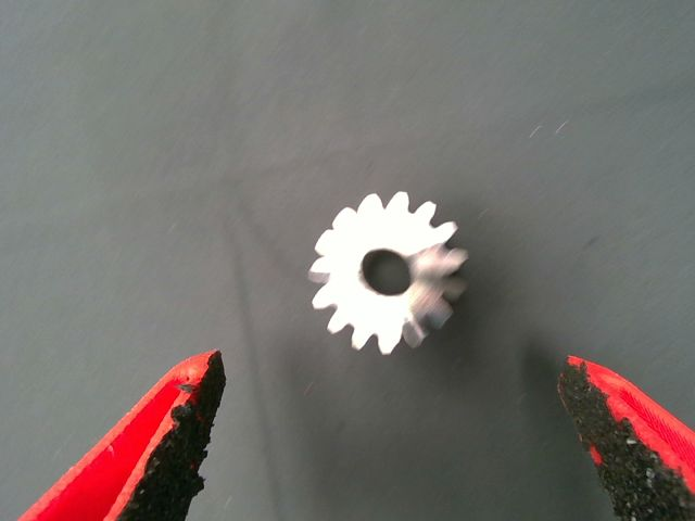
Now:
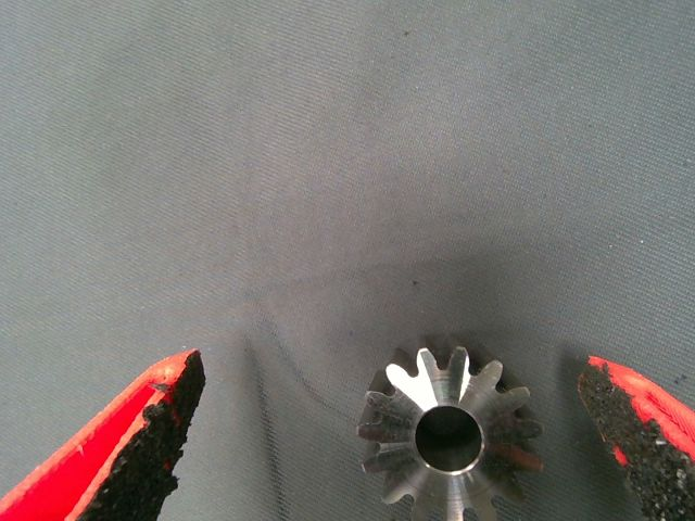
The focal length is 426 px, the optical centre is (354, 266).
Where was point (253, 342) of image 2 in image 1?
[231, 223]
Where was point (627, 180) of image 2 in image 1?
[550, 74]
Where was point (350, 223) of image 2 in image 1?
[315, 117]
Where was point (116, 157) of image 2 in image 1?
[111, 67]
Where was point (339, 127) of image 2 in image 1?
[306, 34]
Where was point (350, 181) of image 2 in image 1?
[315, 81]
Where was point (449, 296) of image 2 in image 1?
[398, 177]
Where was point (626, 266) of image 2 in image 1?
[548, 147]
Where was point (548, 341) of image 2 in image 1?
[482, 213]
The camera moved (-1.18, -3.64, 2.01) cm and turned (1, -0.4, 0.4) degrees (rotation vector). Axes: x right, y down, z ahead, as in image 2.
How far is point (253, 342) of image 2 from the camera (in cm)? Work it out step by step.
Same point in image 1: (231, 223)
Lens distortion: small
Without the rotation = (231, 223) rotated by (-1, 0.4, -0.4) degrees = (234, 231)
Shift in y = 231 − 342 = -111 px
Pixels from centre = 231 − 266 = -35 px
Depth = (focal length × move down − pixels from centre × move ahead) / shift = (426 × (-3.64) − (-35) × 2.01) / (-111) = (-1550.64 − (-70.35)) / (-111) = -1480.29 / (-111) = 13.3 cm
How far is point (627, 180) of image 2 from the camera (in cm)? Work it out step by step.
Same point in image 1: (550, 74)
Lens distortion: small
Without the rotation = (550, 74) rotated by (-1, 0.4, -0.4) degrees = (551, 81)
Shift in y = 81 − 180 = -99 px
Pixels from centre = 81 − 266 = -185 px
Depth = (focal length × move down − pixels from centre × move ahead) / shift = (426 × (-3.64) − (-185) × 2.01) / (-99) = (-1550.64 − (-371.85)) / (-99) = -1178.79 / (-99) = 11.9 cm
